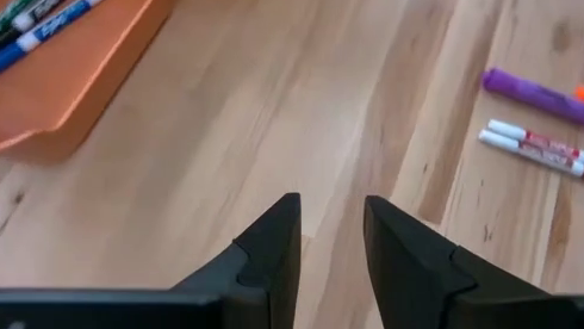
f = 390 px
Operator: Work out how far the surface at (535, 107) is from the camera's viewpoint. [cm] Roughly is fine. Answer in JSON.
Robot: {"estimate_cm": 34}
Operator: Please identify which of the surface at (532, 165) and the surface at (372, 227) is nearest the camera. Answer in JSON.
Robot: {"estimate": "surface at (372, 227)"}
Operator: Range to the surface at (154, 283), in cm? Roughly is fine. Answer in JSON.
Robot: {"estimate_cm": 27}
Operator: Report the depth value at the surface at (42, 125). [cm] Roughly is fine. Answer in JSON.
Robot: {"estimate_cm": 29}
